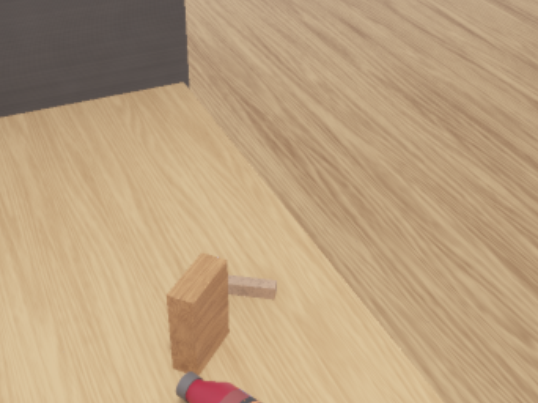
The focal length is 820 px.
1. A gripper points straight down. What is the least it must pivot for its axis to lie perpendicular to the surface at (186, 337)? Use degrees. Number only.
90
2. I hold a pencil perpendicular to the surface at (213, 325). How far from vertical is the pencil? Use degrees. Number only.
90
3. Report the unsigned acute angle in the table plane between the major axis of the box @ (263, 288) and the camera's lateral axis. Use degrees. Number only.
9
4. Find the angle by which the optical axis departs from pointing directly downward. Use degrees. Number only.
55
